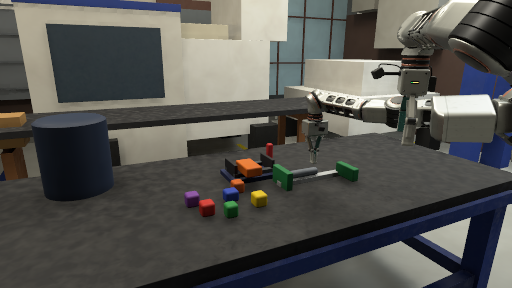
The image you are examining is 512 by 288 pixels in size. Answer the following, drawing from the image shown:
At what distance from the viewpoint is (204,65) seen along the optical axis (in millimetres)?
3803

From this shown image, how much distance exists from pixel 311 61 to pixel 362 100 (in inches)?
165.06

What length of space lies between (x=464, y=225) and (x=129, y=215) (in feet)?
9.12

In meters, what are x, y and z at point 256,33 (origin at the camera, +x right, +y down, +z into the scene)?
(0.006, -1.381, 3.985)

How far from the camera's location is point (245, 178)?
4.616ft

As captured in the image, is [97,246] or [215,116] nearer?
[97,246]

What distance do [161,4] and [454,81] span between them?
4.46 meters

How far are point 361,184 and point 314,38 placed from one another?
5.93 m

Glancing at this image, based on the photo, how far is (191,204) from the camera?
1174 mm

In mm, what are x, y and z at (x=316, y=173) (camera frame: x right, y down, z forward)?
(275, 134, 1447)

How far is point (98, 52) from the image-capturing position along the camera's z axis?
3236 mm

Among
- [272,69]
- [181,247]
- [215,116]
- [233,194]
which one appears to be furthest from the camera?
[272,69]

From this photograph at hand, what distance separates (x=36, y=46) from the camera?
3015 mm

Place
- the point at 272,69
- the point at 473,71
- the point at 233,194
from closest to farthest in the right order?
1. the point at 233,194
2. the point at 473,71
3. the point at 272,69

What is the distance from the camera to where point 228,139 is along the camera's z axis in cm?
534.0

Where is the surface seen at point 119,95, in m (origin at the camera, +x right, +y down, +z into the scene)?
(-1.465, -0.521, 3.422)

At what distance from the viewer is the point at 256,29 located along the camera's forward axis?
397.2cm

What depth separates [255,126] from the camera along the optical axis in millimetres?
4147

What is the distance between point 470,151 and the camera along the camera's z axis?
12.119 feet

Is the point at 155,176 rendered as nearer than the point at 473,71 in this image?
Yes

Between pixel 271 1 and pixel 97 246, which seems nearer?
pixel 97 246

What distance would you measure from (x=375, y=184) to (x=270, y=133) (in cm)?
287.1

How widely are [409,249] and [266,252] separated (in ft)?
6.20
